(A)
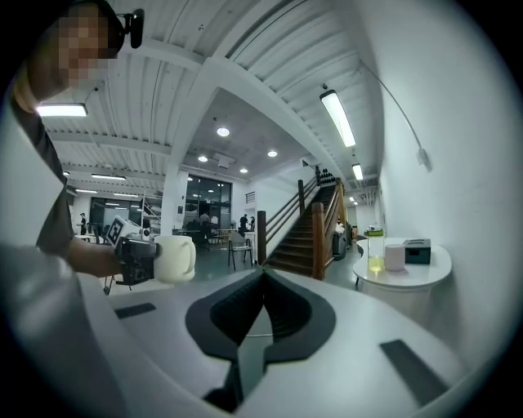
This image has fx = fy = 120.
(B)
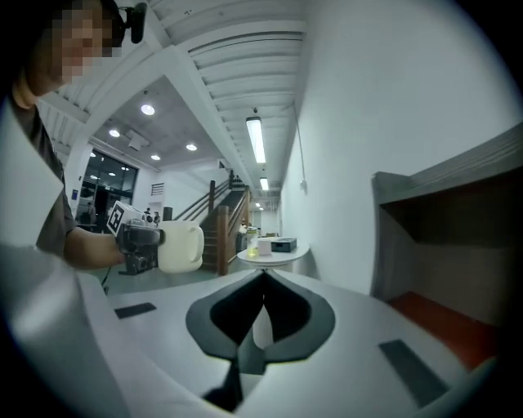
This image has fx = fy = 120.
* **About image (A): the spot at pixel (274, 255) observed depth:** 9.8 feet
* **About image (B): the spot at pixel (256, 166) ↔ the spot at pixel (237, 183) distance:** 13.9 feet
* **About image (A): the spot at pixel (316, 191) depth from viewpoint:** 18.3 feet
